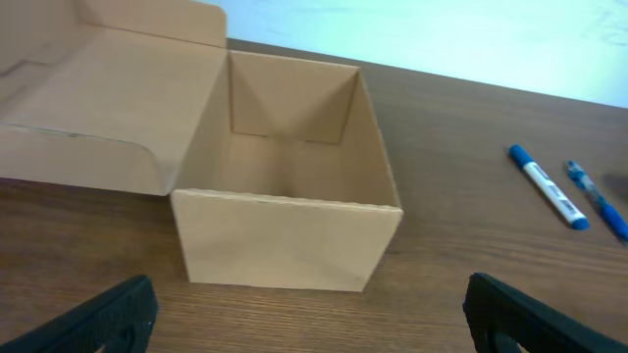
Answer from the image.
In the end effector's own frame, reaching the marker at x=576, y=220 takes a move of 29.3 cm to the right, 12.7 cm down and 22.6 cm forward.
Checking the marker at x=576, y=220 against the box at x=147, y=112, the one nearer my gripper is the box.
